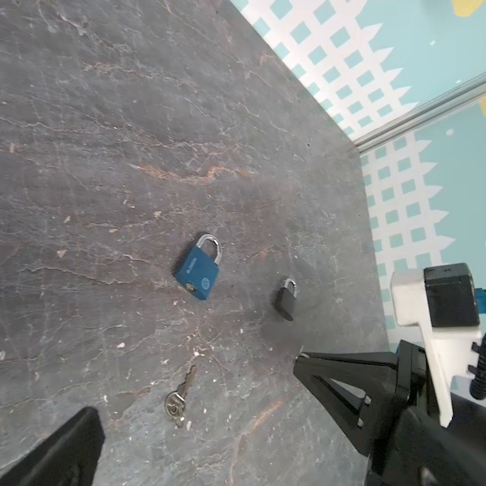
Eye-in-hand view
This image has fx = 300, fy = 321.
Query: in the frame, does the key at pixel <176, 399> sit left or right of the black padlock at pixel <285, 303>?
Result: left
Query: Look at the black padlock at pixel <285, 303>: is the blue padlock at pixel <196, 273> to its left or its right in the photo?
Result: left
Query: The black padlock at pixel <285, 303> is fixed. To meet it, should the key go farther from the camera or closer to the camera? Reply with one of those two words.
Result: farther
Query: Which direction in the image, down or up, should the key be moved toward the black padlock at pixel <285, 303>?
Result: up
